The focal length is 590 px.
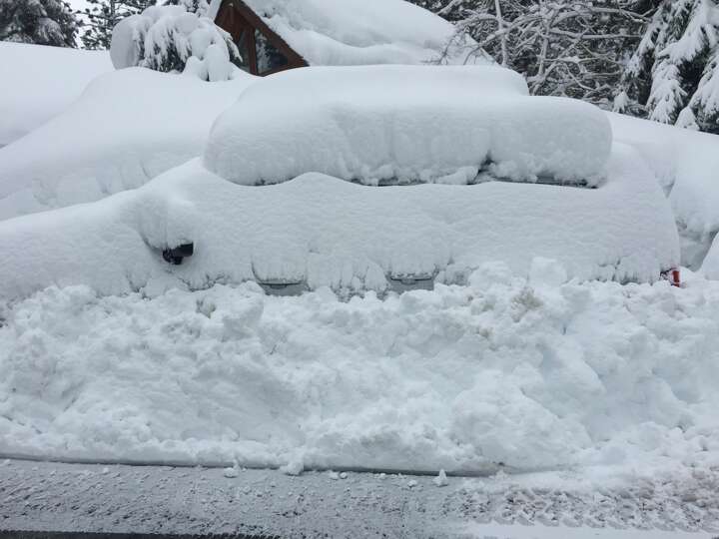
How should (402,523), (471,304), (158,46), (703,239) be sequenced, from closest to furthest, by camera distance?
(402,523), (471,304), (703,239), (158,46)

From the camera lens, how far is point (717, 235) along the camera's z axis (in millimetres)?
5652

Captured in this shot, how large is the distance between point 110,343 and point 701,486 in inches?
106

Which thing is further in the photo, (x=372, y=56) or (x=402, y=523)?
(x=372, y=56)

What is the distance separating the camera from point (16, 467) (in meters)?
2.57

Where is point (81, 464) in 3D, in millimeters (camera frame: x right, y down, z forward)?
(-1225, 860, 2600)

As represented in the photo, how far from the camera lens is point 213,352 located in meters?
2.82

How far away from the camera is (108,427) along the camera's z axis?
104 inches

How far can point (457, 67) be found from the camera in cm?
397

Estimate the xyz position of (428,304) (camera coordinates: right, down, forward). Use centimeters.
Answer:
(35, 18, 300)

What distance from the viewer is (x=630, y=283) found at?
316 centimetres

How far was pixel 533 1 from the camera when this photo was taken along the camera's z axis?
1517 cm

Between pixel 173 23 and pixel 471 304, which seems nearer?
pixel 471 304

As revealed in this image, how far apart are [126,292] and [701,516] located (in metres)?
2.80

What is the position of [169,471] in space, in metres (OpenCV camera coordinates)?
(-0.82, 0.87, 2.53)

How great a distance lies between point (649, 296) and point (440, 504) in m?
1.64

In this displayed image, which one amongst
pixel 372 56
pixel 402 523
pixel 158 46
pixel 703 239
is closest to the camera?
pixel 402 523

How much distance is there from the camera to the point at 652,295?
310cm

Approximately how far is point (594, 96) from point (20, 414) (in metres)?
14.4

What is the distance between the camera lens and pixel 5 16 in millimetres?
21359

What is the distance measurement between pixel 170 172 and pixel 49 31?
22.6 m

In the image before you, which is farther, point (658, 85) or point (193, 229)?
point (658, 85)

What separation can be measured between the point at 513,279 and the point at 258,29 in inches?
421
